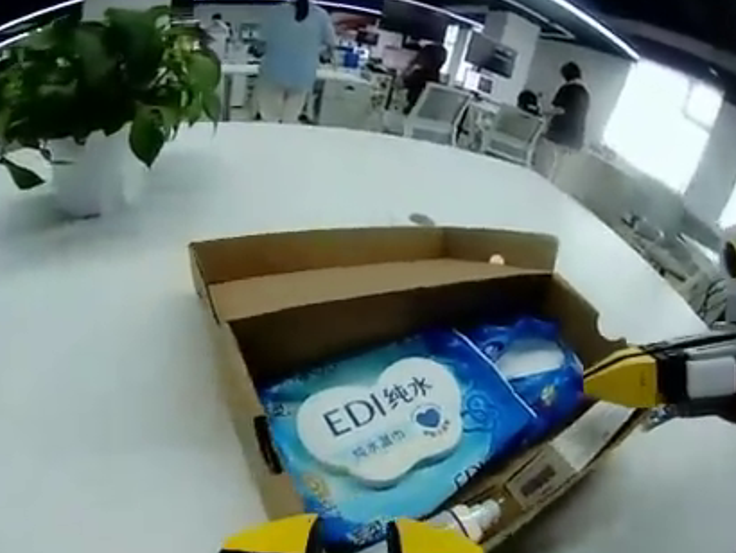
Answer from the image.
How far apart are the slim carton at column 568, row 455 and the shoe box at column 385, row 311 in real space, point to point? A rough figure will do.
149 millimeters

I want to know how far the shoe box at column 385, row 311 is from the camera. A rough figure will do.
244 millimeters

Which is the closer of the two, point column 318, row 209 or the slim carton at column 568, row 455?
the slim carton at column 568, row 455

